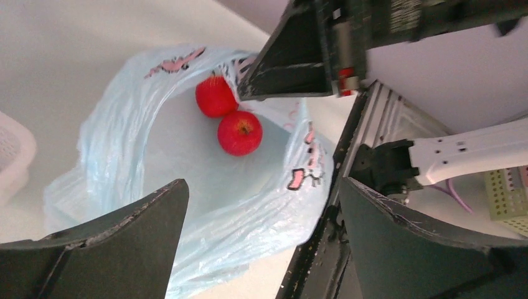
Operator: If the basket at (17, 139) were pushed a little toward the right edge of the frame, would it get farther from the centre?
Robot: No.
Operator: Where should a text box go to avoid covering the basket at (17, 139), left or right?
Robot: Right.
